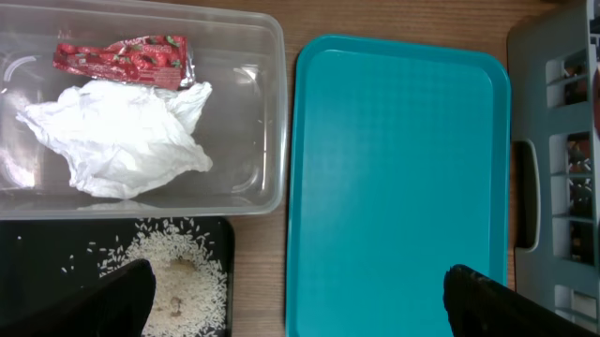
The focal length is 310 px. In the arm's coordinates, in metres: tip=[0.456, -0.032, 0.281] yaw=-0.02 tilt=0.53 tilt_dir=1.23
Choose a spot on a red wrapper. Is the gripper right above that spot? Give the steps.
Red wrapper: at (146, 60)
Spot straight below the gripper: (261, 215)
Gap right in the picture ≈ -0.121 m
Gap up in the picture ≈ 0.161 m
Picture right, in the arm's axes = (cos(yaw), sin(yaw)) = (cos(-0.02), sin(-0.02)) = (1.000, -0.020)
Picture up, in the arm's axes = (-sin(yaw), cos(yaw)) = (0.020, 1.000)
Move = gap right × picture right + gap up × picture up = -0.121 × (1.000, -0.020) + 0.161 × (0.020, 1.000) = (-0.118, 0.163) m
Target = tip + move = (0.456, -0.032) + (-0.118, 0.163) = (0.338, 0.131) m
Distance to move = √((-0.118)² + 0.163²) = 0.201 m
Lined up (within 0.02 m)? 0.201 ≥ 0.02, so no
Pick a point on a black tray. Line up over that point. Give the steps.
Black tray: at (36, 284)
Spot straight below the gripper: (261, 215)
Gap right in the picture ≈ -0.241 m
Gap up in the picture ≈ -0.084 m
Picture right, in the arm's axes = (cos(yaw), sin(yaw)) = (cos(-0.02), sin(-0.02)) = (1.000, -0.020)
Picture up, in the arm's axes = (-sin(yaw), cos(yaw)) = (0.020, 1.000)
Move = gap right × picture right + gap up × picture up = -0.241 × (1.000, -0.020) + (-0.084) × (0.020, 1.000) = (-0.243, -0.079) m
Target = tip + move = (0.456, -0.032) + (-0.243, -0.079) = (0.213, -0.111) m
Distance to move = √((-0.243)² + (-0.079)²) = 0.256 m
Lined up already (within 0.02 m)? 0.256 ≥ 0.02, so no
